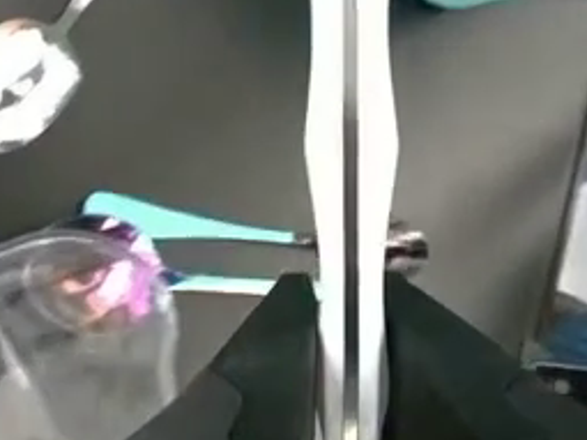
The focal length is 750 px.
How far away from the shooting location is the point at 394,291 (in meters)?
0.099

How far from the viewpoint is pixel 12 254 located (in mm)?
251

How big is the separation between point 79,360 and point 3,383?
27 millimetres

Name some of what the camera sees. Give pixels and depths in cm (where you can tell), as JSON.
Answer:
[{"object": "thin silver utensil", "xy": [346, 74]}, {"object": "small silver spoon", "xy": [14, 79], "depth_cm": 25.7}]

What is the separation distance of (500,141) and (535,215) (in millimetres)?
49

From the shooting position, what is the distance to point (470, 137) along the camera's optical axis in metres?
0.411

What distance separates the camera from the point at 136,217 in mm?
281

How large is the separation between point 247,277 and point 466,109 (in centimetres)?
17.5

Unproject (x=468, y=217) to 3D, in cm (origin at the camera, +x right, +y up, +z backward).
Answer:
(9.3, 0.2, -40.0)

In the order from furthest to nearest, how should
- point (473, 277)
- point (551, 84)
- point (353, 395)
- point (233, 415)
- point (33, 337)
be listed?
point (551, 84)
point (473, 277)
point (33, 337)
point (353, 395)
point (233, 415)

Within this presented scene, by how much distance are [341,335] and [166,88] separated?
222mm

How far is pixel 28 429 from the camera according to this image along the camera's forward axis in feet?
0.812

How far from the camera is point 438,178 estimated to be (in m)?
0.390

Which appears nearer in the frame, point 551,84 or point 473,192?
point 473,192

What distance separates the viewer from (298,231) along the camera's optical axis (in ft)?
1.071

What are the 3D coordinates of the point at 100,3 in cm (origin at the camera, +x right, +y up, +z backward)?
(-7.5, 8.4, -28.1)

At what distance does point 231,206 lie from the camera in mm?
307

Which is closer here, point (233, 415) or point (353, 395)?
point (233, 415)
